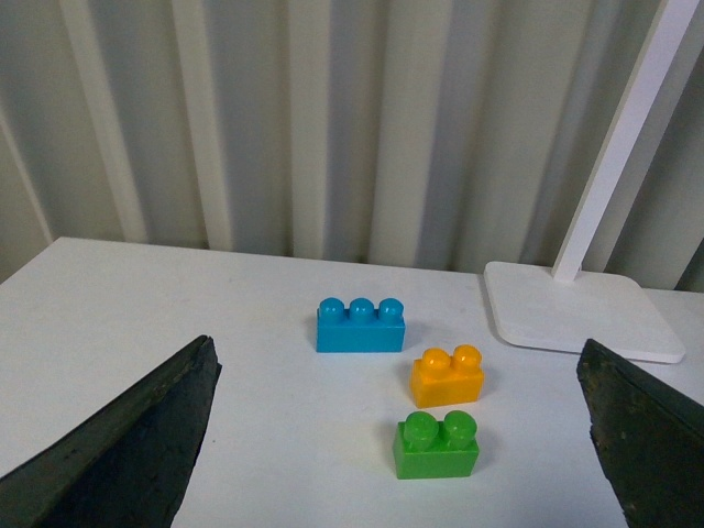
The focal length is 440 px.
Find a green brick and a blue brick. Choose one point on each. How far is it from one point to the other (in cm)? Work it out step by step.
Green brick: pixel (431, 448), depth ≈ 35.8 cm
Blue brick: pixel (355, 329), depth ≈ 48.0 cm
Gap in the image plane ≈ 10.1 cm
Depth gap = 48.0 - 35.8 = 12.2 cm
Distance = sqrt(gap in the image plane^2 + depth gap^2) = sqrt(10.1^2 + 12.2^2) = 15.8 cm
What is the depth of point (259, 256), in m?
0.671
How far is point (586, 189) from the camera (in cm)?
54.0
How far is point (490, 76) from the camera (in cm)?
58.1
